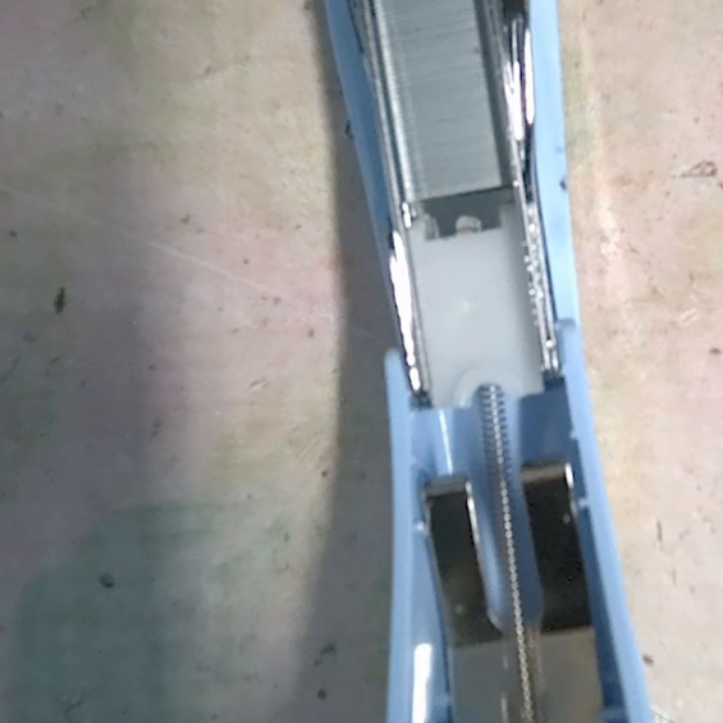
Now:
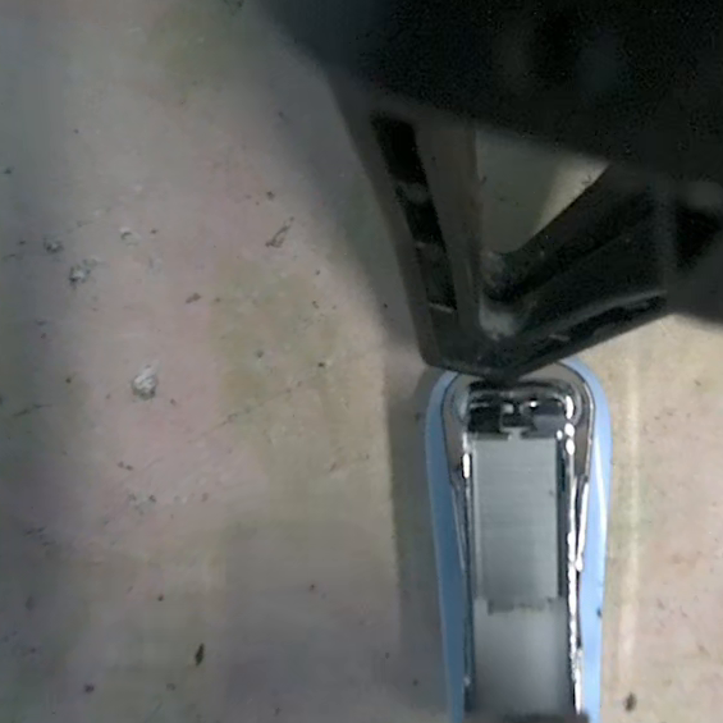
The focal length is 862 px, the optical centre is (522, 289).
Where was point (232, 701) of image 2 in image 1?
[99, 355]
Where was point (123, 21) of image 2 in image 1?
out of view
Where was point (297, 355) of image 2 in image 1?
out of view
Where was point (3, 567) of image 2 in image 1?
out of view
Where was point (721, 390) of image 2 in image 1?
out of view
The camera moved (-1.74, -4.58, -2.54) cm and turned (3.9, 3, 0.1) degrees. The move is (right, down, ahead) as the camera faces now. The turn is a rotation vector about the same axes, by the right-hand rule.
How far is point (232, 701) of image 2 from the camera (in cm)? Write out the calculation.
Match in image 1: (99, 355)
Lens distortion: small, but non-square pixels can throw off triangulation
Estimated depth ≈ 14.0 cm
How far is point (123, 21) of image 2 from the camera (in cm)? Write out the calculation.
Match in image 1: out of view, so can't triangulate
Estimated depth ≈ 13.7 cm
